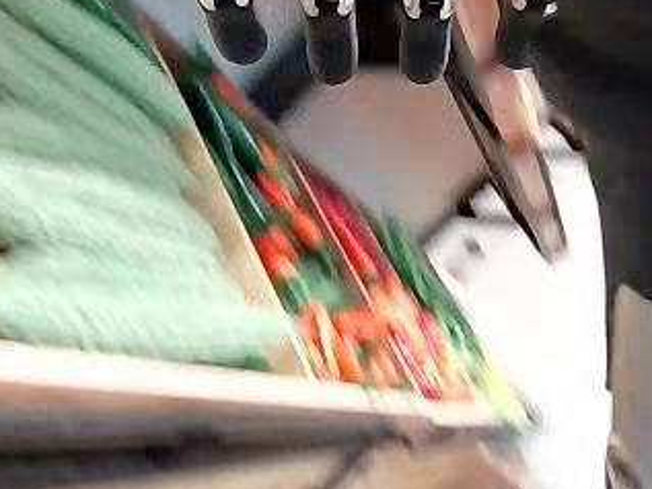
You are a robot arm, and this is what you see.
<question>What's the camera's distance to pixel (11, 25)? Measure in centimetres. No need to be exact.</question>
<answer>53 cm from the camera.</answer>
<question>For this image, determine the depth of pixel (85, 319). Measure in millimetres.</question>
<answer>Close to 415 mm.</answer>
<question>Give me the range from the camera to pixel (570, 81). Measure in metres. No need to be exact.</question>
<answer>Approximately 0.07 m.</answer>
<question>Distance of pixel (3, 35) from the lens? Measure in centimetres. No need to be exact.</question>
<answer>Approximately 51 cm.</answer>
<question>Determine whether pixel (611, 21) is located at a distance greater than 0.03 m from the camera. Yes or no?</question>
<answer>Yes</answer>
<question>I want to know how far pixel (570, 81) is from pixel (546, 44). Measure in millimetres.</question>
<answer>roughly 6 mm</answer>
